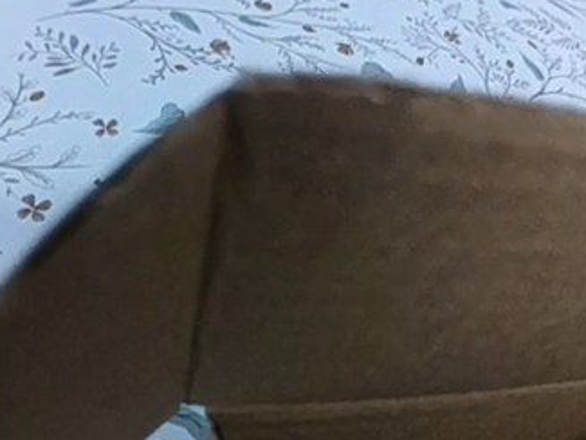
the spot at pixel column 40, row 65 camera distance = 0.283 meters
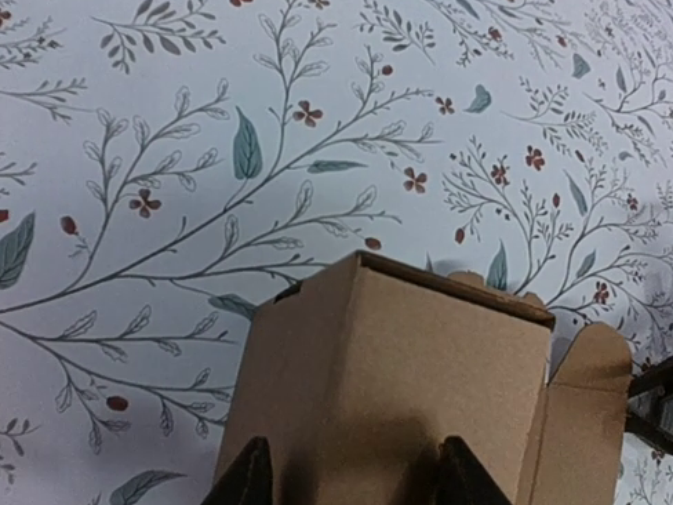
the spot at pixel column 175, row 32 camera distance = 0.202 meters
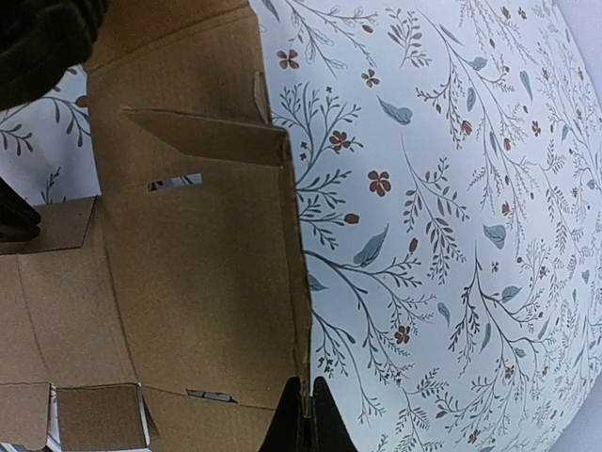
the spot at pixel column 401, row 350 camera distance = 0.206 meters
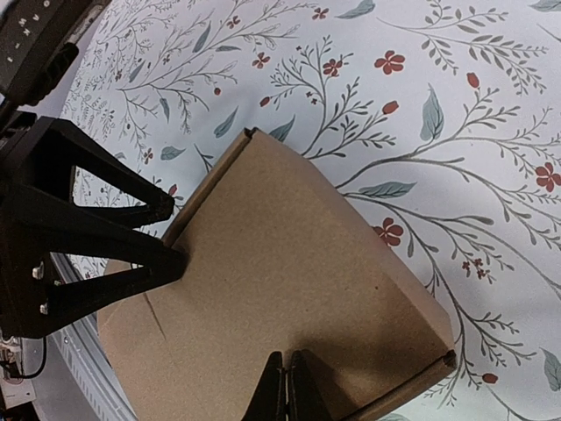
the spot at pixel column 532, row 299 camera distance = 0.100 meters
